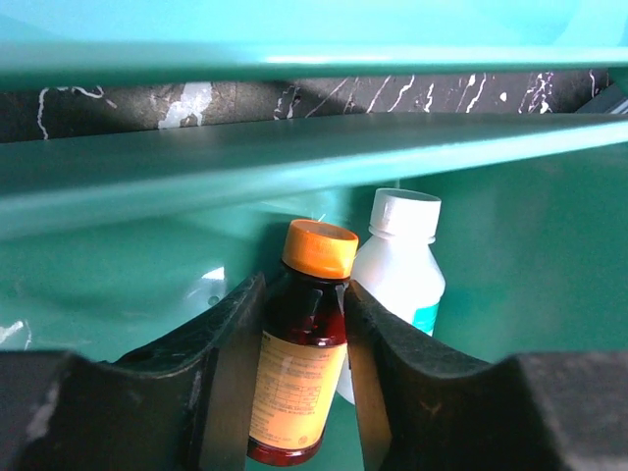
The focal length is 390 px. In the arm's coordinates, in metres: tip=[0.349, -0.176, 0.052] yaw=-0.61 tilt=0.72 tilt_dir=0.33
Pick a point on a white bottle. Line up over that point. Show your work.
White bottle: pixel (395, 267)
Going straight down, the gripper lands at: (302, 286)
Offset right in the picture ≈ 0.039 m
Offset up in the picture ≈ 0.004 m
Picture right, in the arm's axes = (cos(yaw), sin(yaw)) = (cos(-0.61), sin(-0.61)) = (0.820, -0.573)
Picture up, in the arm's axes = (-sin(yaw), cos(yaw)) = (0.573, 0.820)
Move = offset right × picture right + offset up × picture up = 0.039 × (0.820, -0.573) + 0.004 × (0.573, 0.820) = (0.034, -0.019) m
Target = tip + move = (0.349, -0.176) + (0.034, -0.019) = (0.383, -0.195) m
Distance to move = √(0.034² + (-0.019)²) = 0.039 m
Lined up before the move (within 0.02 m)? 0.039 ≥ 0.02, so no
